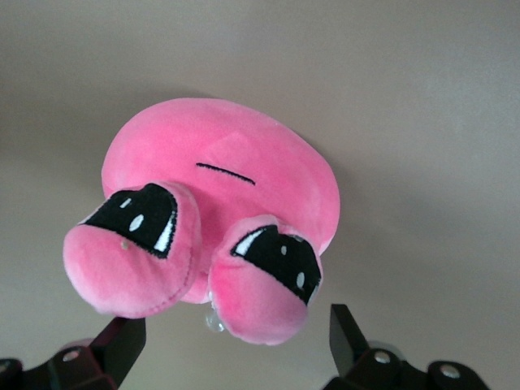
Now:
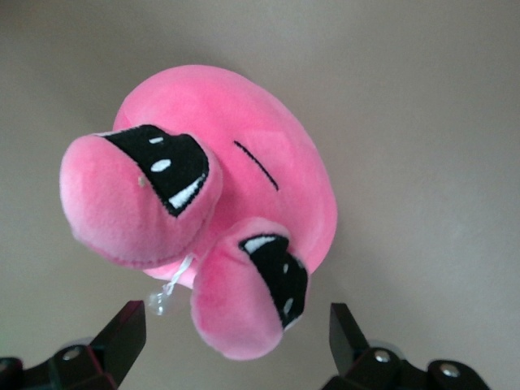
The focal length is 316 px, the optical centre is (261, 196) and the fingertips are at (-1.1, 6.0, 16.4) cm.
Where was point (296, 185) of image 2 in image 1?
[271, 170]
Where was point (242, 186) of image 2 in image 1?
[220, 198]
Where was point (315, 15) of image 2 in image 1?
[221, 3]
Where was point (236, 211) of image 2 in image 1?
[225, 221]
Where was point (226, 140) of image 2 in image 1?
[188, 166]
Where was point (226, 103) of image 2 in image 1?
[175, 135]
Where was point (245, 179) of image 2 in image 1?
[220, 190]
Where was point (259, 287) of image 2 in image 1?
[262, 279]
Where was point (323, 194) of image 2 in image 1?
[305, 161]
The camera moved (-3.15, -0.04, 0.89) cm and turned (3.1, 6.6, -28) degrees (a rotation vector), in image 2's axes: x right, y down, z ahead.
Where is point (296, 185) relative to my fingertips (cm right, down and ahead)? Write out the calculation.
Match in image 1: (271, 170)
Lens distortion: small
Corrected for the turn = (271, 170) rotated by (-3.1, -6.6, 28) degrees = (243, 185)
Parallax in x = 243 - 296 = -53 px
Pixels from centre = 243 - 261 = -18 px
Depth = (focal length * move right - pixels from centre * move ahead) / parallax = (316 * (-3.15) - (-18) * 0.89) / (-53) = (-995.4 - (-16.02)) / (-53) = -979.38 / (-53) = 18.5 cm
Right of the camera = (x - centre x) * depth / focal length = (296 - 261) * 18.5 / 316 = 2.0 cm
Down from the camera = (y - centre y) * depth / focal length = (185 - 196) * 18.5 / 316 = -0.6 cm
From the fingertips = (right, down, depth) - fingertips = (2.0, -0.6, 18.5) - (-1.1, 6.0, 16.4) = (3.1, -6.6, 2.1) cm
Between the fingers? no
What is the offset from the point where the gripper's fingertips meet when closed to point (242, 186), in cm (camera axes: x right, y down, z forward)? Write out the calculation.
Match in image 1: (220, 198)
Lens distortion: small
Corrected for the turn = (220, 198) rotated by (-3.1, -6.6, 28) degrees = (184, 186)
Parallax in x = 184 - 242 = -58 px
Pixels from centre = 184 - 261 = -77 px
Depth = (focal length * move right - pixels from centre * move ahead) / parallax = (316 * (-3.15) - (-77) * 0.89) / (-58) = (-995.4 - (-68.53)) / (-58) = -926.87 / (-58) = 16.0 cm
Right of the camera = (x - centre x) * depth / focal length = (242 - 261) * 16.0 / 316 = -1.0 cm
Down from the camera = (y - centre y) * depth / focal length = (186 - 196) * 16.0 / 316 = -0.5 cm
From the fingertips = (right, down, depth) - fingertips = (-1.0, -0.5, 16.0) - (-1.1, 6.0, 16.4) = (0.1, -6.5, -0.4) cm
Between the fingers? no
